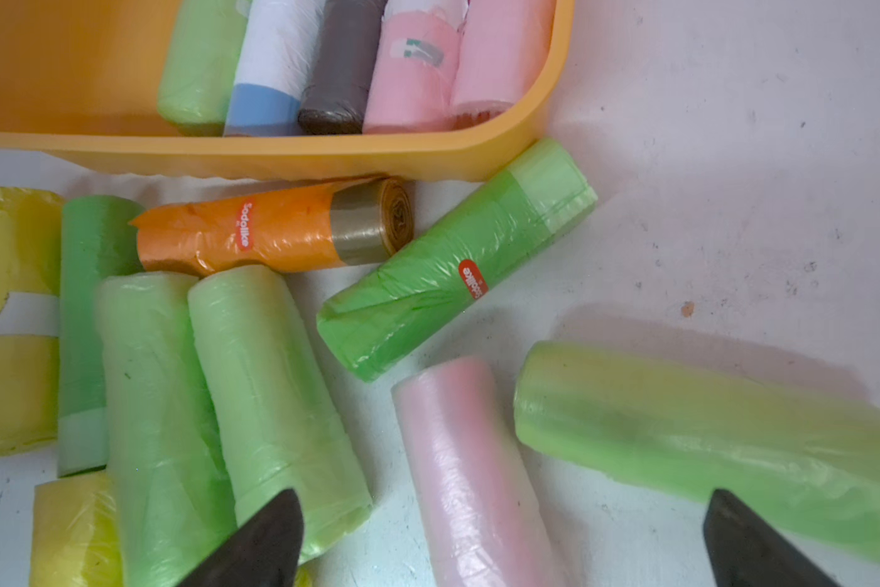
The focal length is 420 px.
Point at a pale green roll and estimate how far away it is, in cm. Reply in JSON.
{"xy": [286, 442], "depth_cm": 19.7}
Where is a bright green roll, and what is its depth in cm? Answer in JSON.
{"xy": [826, 464], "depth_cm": 16.1}
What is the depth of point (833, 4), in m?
0.248
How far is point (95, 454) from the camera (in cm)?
22.1
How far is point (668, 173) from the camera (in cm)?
24.0
